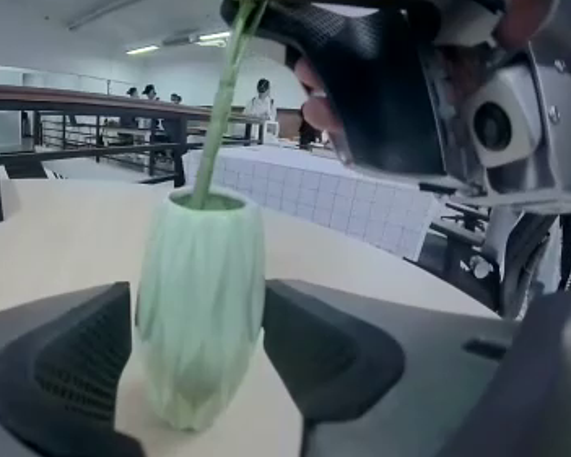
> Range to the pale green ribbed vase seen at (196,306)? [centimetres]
I'd say 7.7 centimetres.
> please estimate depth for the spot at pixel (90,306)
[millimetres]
The camera is 60 millimetres from the spot at pixel (90,306).
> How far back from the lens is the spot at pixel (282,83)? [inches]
That's 176.0 inches.
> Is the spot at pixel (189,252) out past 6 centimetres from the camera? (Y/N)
Y
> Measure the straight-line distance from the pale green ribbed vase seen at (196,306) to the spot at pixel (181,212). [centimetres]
About 3.1 centimetres apart.
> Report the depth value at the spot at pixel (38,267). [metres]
I'd estimate 0.164 metres.
